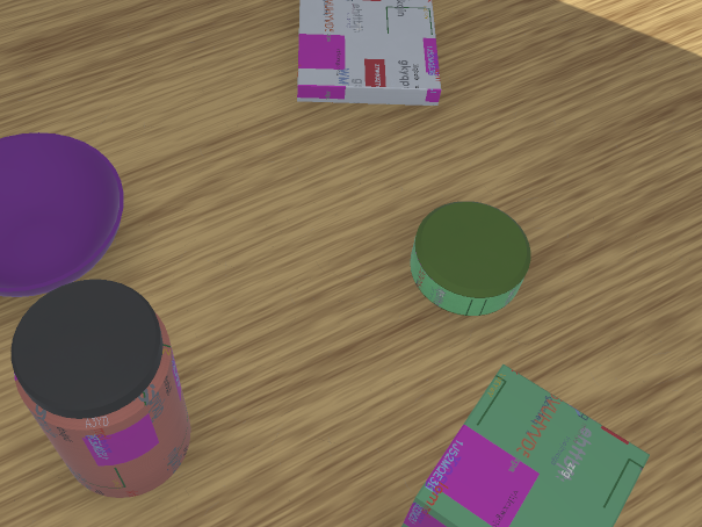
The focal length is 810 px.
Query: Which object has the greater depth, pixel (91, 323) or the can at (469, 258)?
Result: can at (469, 258)
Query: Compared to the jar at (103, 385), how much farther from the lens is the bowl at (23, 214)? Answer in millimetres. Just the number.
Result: 217
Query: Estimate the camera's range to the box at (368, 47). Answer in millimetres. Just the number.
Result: 721
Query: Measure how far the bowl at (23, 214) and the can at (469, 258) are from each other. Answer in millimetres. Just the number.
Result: 341
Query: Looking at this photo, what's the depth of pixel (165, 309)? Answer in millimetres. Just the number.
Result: 587
